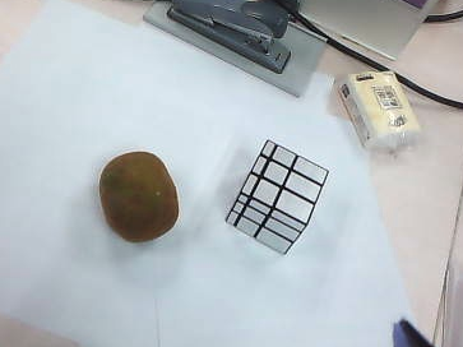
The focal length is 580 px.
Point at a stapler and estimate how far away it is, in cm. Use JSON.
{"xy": [249, 27], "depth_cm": 57.8}
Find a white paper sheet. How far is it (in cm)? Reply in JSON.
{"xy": [198, 318], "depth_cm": 44.5}
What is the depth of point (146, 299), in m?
0.445
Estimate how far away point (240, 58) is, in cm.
60.2
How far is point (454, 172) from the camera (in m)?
0.580
